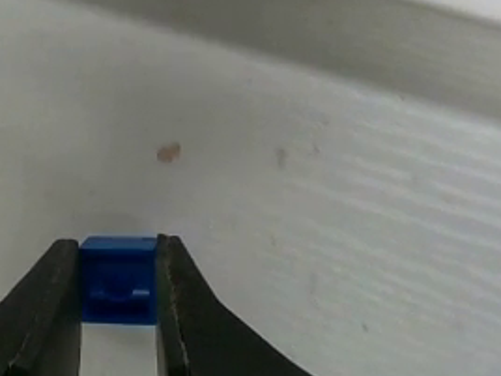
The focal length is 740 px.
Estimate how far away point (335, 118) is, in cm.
15.7
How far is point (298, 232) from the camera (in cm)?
16.2
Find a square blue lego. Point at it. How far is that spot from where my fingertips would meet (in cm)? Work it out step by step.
Where the fingertips would meet: at (119, 254), depth ≈ 14.9 cm
Square blue lego: at (118, 279), depth ≈ 14.3 cm
Forward = object depth − fingertip depth = 14.3 − 14.9 = -0.6 cm
Right of the fingertips ≈ 0.0 cm
Down from the fingertips ≈ 0.4 cm
Distance = √(forward² + right² + down²) = √((-0.6)² + 0.0² + 0.4²) = 0.7 cm
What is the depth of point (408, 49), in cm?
15.2
